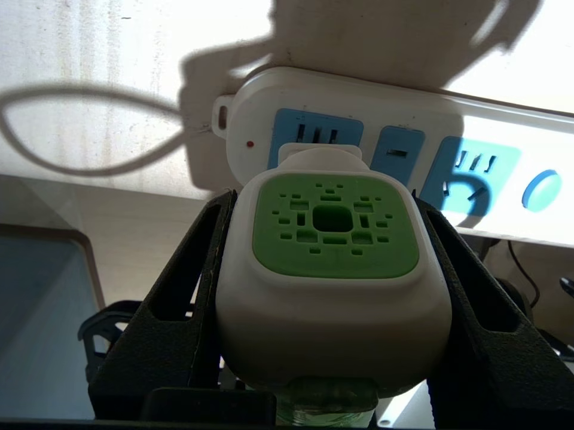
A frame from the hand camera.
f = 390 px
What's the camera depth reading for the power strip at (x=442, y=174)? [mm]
164mm
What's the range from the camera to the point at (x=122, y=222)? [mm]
1219mm
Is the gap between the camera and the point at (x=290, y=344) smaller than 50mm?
no
